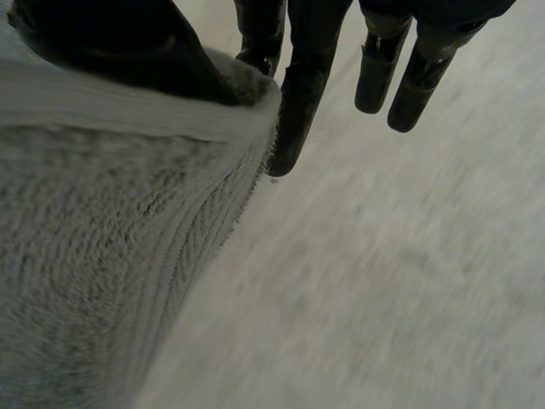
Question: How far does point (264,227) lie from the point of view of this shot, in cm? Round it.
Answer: 59 cm.

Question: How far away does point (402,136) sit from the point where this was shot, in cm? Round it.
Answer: 59 cm.

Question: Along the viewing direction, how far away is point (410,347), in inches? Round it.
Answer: 19 in.

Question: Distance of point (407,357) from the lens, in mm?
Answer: 477 mm.

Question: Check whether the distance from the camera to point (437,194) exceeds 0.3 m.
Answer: Yep.

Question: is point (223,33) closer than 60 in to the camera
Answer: Yep.

